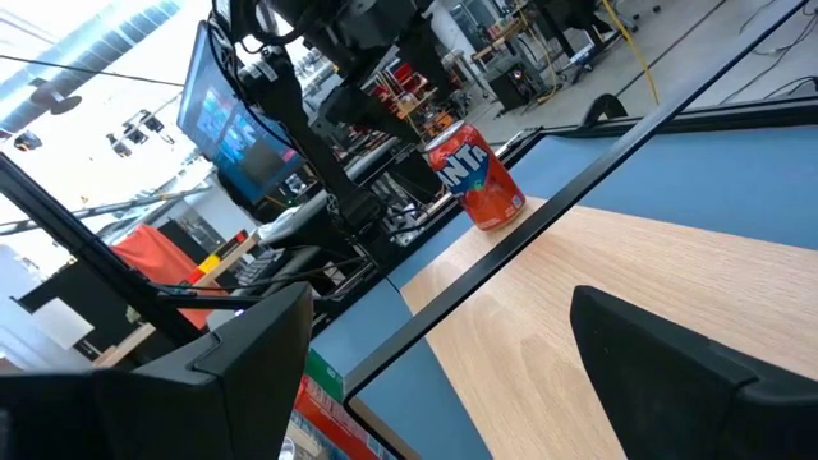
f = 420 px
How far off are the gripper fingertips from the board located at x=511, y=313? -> about 212 millimetres
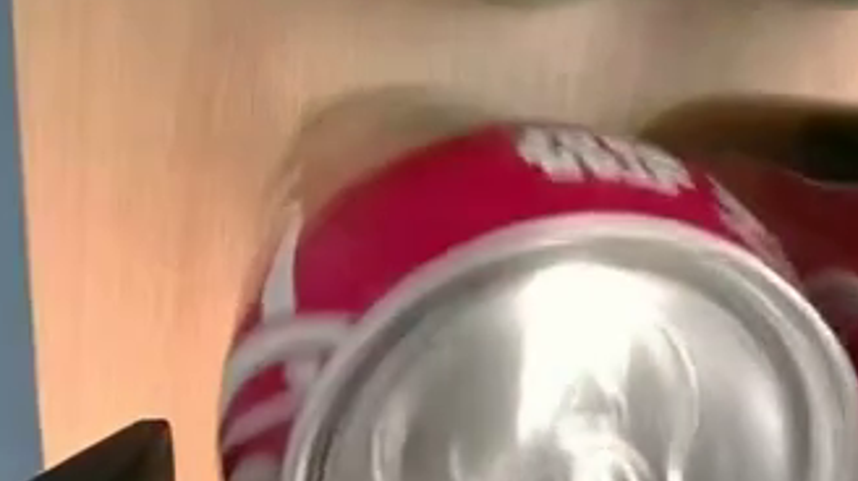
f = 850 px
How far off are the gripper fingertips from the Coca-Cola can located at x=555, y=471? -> about 36 millimetres
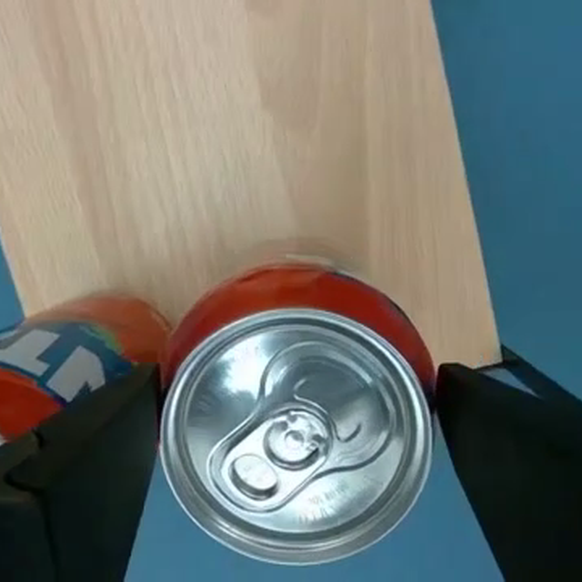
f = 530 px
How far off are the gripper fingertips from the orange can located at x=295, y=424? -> about 8 millimetres
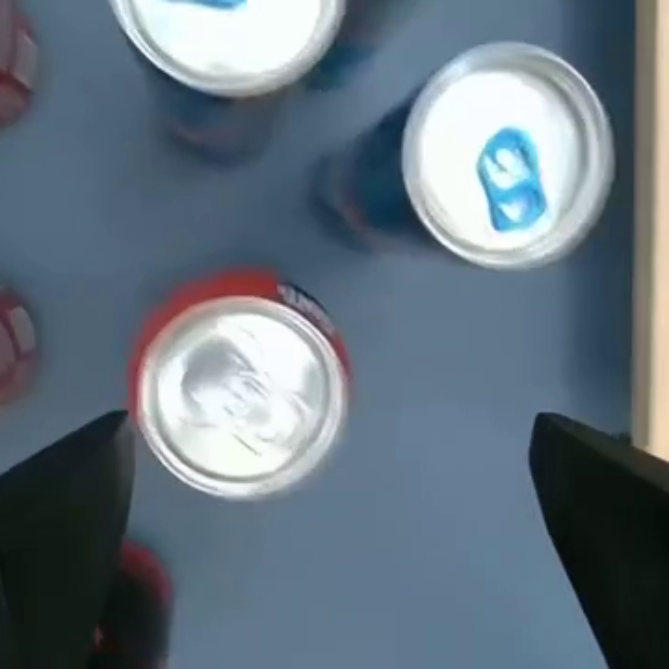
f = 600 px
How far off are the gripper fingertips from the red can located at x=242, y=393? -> about 52 millimetres
